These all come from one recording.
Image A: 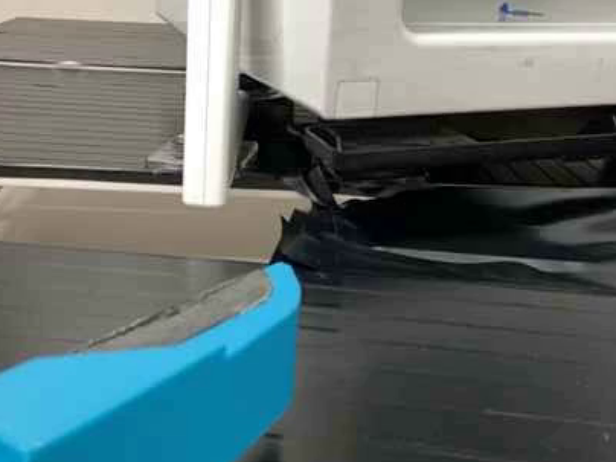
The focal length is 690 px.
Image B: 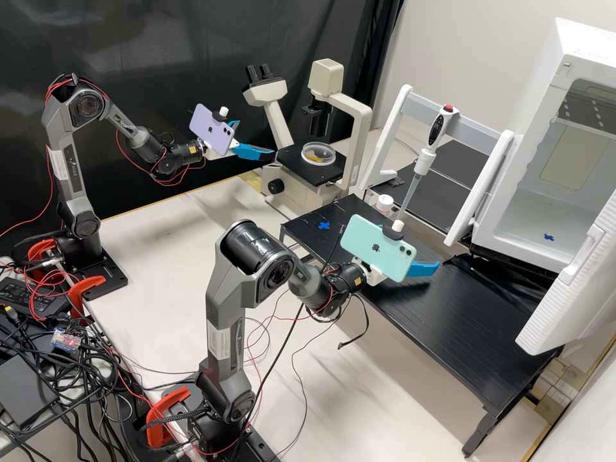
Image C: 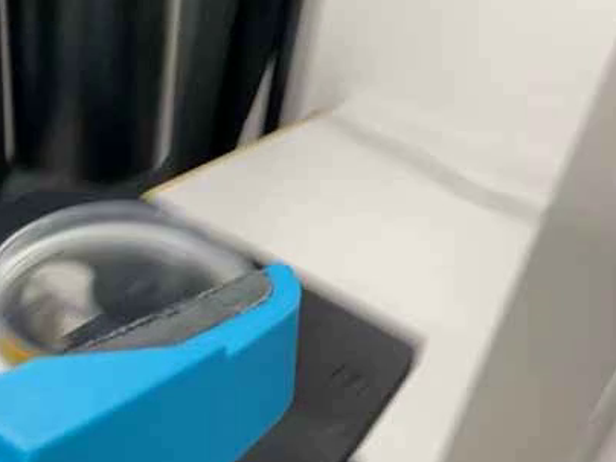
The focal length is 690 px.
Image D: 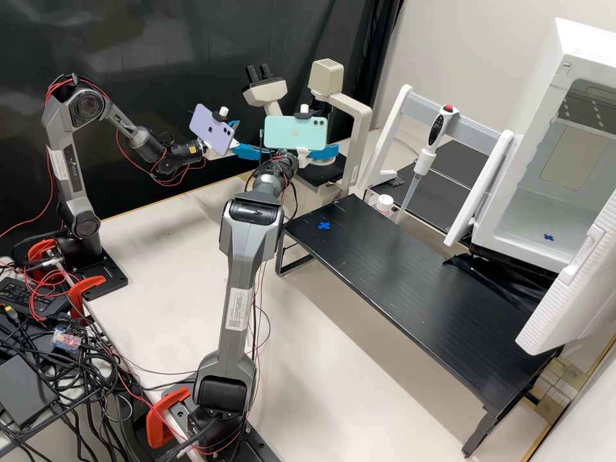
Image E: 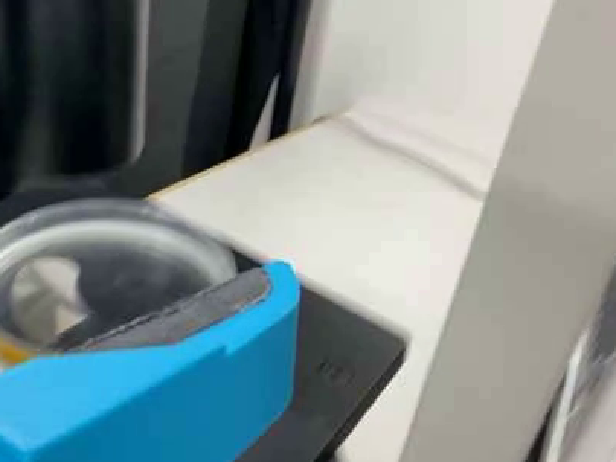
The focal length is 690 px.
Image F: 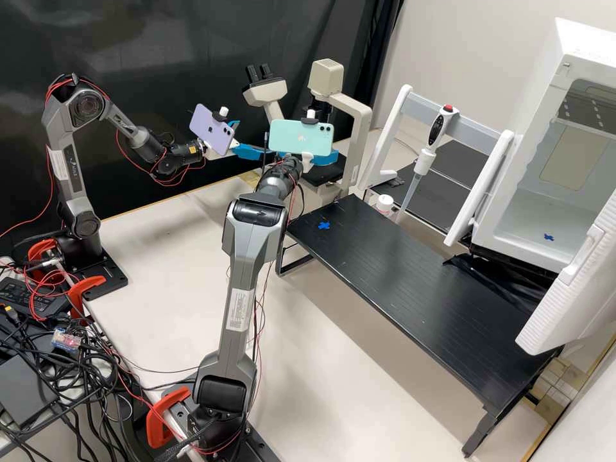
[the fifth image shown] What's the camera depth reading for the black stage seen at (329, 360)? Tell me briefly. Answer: Depth: 26.1cm.
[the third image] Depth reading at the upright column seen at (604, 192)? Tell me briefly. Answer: Looks like 11.3cm.
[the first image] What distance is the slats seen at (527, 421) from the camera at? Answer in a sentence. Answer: Its depth is about 17.8cm.
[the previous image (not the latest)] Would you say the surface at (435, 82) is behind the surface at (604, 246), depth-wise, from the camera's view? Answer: Yep
